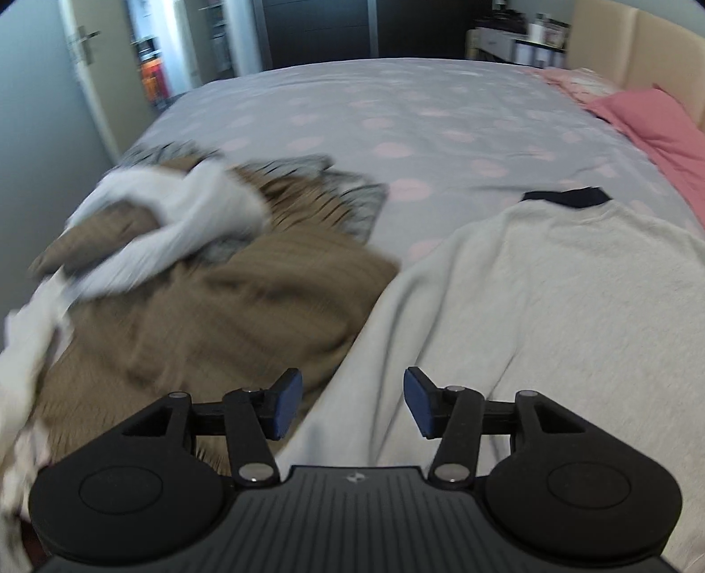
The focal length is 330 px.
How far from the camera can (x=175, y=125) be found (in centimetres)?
86.1

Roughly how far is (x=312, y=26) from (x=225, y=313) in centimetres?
238.7

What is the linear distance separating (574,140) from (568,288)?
0.565 meters

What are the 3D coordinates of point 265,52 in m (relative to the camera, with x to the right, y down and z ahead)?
(-0.617, -1.649, 1.869)

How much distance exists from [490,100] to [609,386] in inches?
34.11

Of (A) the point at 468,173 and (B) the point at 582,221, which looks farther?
(A) the point at 468,173

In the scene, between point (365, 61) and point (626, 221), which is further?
point (365, 61)

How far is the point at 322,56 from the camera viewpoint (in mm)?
1943

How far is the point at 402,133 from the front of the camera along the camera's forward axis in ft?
2.089

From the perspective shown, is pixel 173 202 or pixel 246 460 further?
pixel 173 202

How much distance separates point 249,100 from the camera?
89.9 centimetres

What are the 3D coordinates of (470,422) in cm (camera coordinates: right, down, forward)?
(3.1, 3.5, 7.9)

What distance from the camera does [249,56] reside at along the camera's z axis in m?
1.841

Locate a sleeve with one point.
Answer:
(376,337)

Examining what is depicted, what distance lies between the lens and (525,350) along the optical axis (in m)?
0.286

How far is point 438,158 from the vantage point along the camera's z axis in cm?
55.7

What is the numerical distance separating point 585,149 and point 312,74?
3.090 feet

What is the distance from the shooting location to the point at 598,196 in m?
0.435
